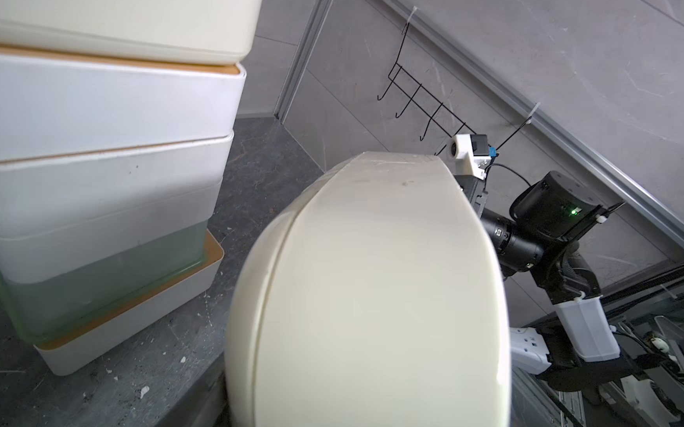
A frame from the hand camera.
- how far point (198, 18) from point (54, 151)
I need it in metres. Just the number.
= 0.126
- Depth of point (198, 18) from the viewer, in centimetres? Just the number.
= 18.7
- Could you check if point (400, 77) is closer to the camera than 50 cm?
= No.
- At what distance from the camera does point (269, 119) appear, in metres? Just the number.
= 0.912
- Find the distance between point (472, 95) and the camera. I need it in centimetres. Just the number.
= 63.2
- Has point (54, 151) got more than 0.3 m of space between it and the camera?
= No.
